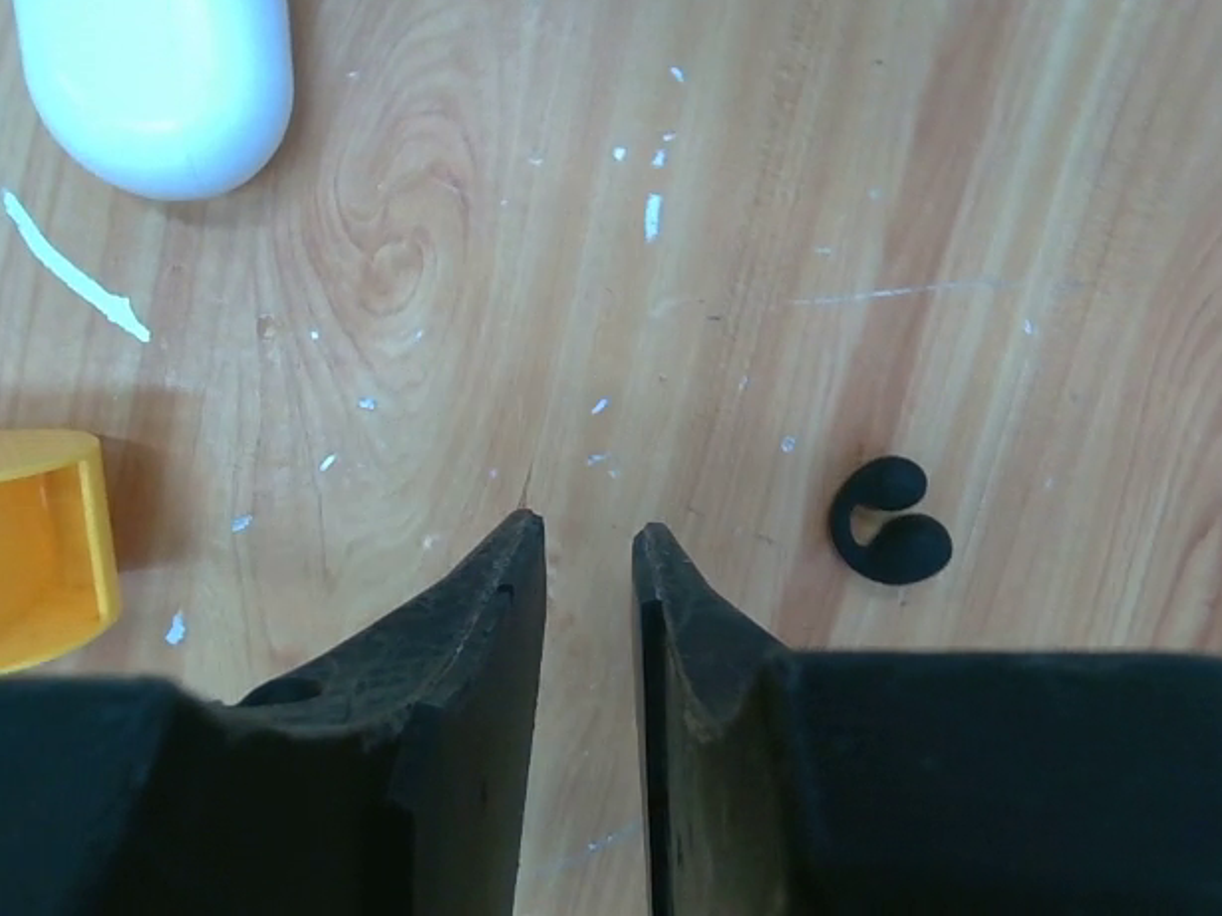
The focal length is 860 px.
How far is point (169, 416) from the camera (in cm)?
16.1
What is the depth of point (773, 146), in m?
0.164
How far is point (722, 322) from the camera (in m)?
0.170
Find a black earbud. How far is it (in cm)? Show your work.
Location: (905, 553)
Edge pixels: (862, 467), (909, 583)
Apparent size = √((909 − 862)² + (583 − 467)²) = 125 px
Physical size ≈ 2.6 cm
Distance from the camera = focal length × physical size ÷ apparent size = 860 × 2.6 ÷ 125 = 17.9 cm
